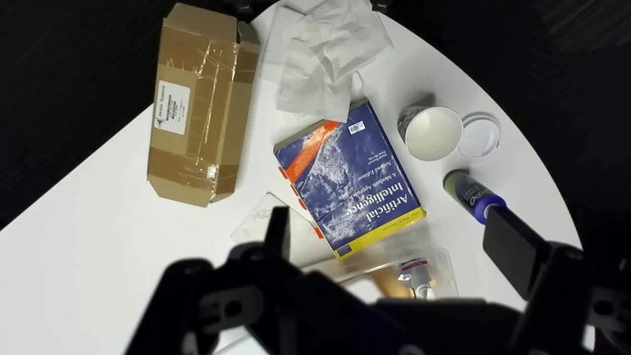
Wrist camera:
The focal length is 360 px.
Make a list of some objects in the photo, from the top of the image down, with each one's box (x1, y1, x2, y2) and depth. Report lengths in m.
1. white crumpled tissue: [277, 0, 392, 122], 0.594 m
2. brown cardboard box: [147, 3, 260, 207], 0.543 m
3. blue textbook: [274, 100, 426, 259], 0.640 m
4. white paper cup: [397, 106, 463, 161], 0.618 m
5. white plastic lid: [458, 112, 501, 159], 0.660 m
6. clear plastic container: [231, 193, 458, 299], 0.725 m

